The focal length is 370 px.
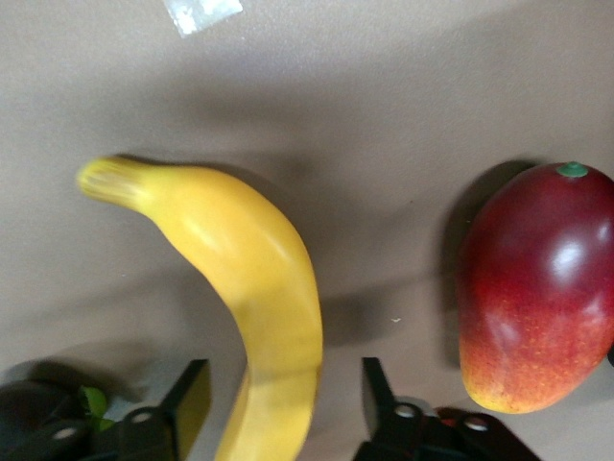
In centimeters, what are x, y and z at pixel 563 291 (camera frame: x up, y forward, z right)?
(-1.9, 12.6, 8.6)

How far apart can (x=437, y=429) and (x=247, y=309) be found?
7.2 cm

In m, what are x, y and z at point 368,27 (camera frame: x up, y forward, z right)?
(0.074, 0.132, 0.021)

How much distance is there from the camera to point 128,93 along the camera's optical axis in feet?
0.434

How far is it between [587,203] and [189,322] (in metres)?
0.170

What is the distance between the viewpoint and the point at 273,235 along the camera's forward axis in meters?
0.133

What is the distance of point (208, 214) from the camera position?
128mm

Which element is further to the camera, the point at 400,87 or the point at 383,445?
the point at 400,87

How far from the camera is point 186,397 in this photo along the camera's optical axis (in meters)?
0.129

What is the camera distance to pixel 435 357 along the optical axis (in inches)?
8.20

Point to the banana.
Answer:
[250,270]

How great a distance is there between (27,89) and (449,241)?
0.179 m

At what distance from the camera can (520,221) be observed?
13.2 centimetres

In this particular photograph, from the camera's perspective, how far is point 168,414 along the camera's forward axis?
118 millimetres

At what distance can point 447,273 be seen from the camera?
0.183 meters

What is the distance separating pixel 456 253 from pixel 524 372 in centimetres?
5.8

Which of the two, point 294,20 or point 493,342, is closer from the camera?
point 294,20

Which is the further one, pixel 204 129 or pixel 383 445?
pixel 204 129
